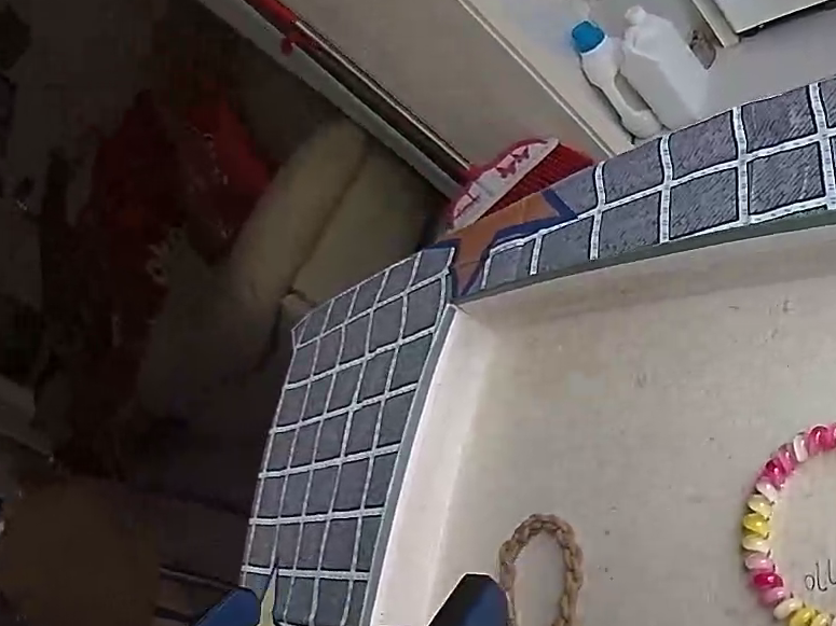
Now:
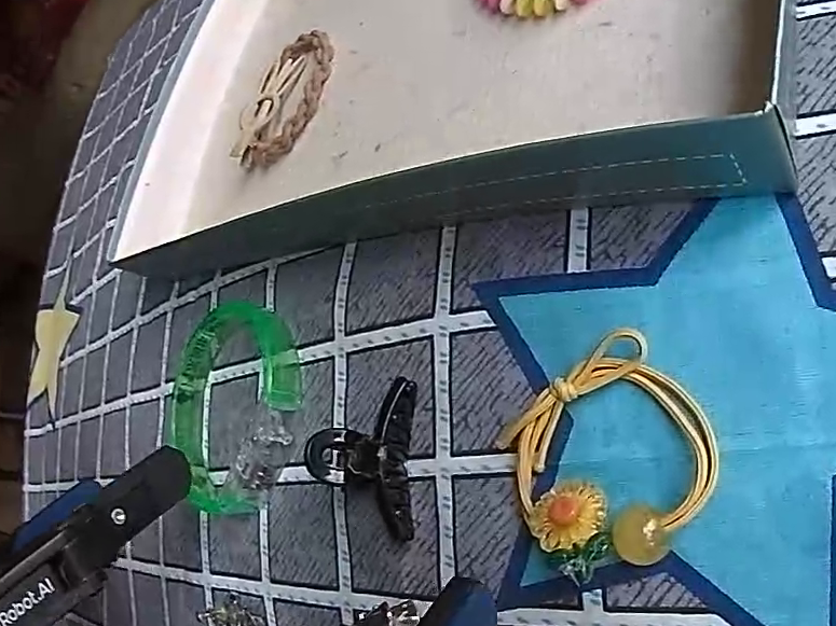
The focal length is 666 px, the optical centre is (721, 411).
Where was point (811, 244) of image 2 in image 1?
out of view
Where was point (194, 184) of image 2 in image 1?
[428, 613]
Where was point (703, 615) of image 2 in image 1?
out of view
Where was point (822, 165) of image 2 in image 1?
out of view
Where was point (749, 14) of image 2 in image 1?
out of view
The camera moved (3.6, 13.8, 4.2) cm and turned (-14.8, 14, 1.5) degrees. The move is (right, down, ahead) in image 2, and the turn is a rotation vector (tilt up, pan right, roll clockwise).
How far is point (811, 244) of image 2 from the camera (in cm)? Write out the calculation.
Match in image 1: out of view, so can't triangulate
Depth ~ 14.9 cm
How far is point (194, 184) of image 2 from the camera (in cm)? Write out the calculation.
Match in image 1: (428, 613)
Lens distortion: too large to triangulate
Depth ~ 22.6 cm
